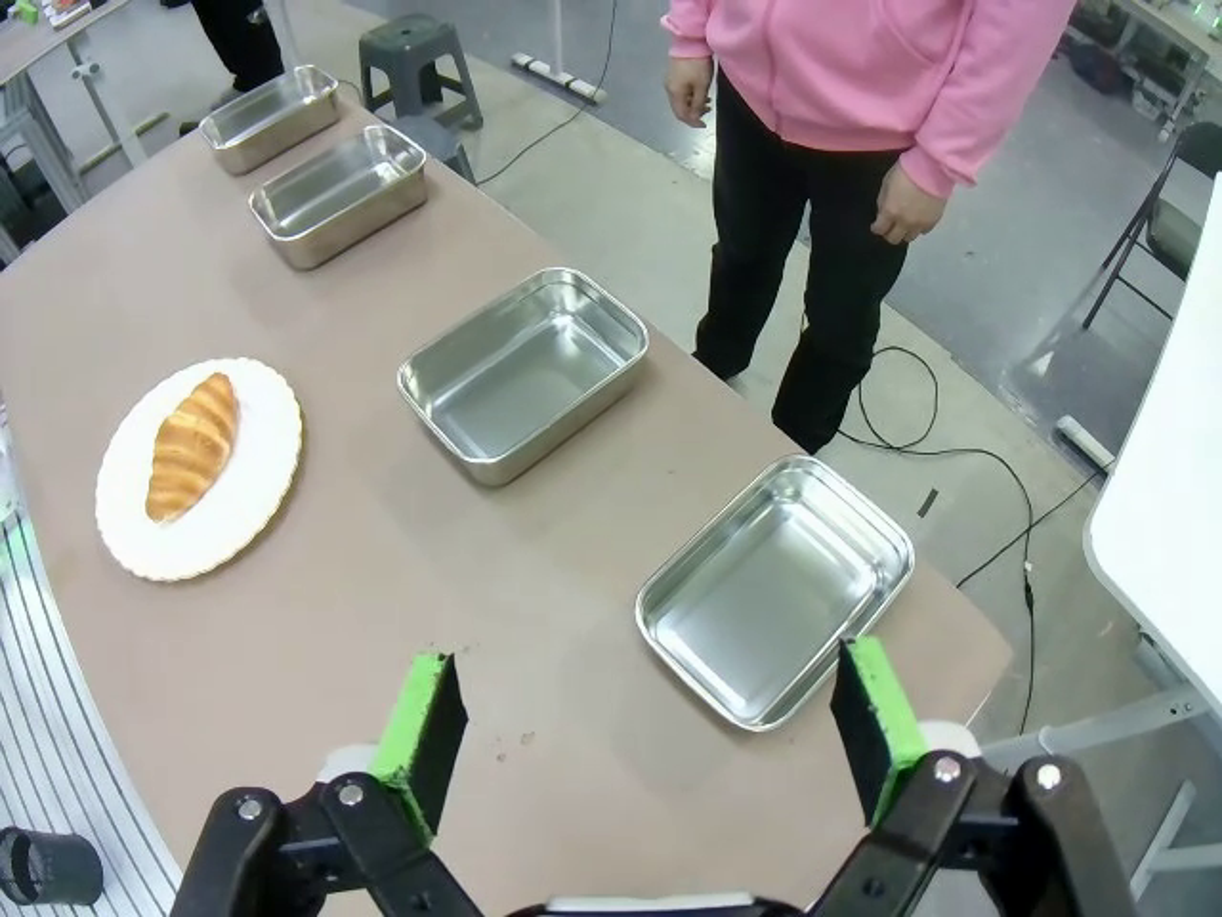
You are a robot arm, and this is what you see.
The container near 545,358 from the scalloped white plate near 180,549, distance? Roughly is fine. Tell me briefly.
Roughly 36 cm in a straight line.
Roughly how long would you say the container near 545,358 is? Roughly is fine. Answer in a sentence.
I make the container near 545,358 about 19 cm.
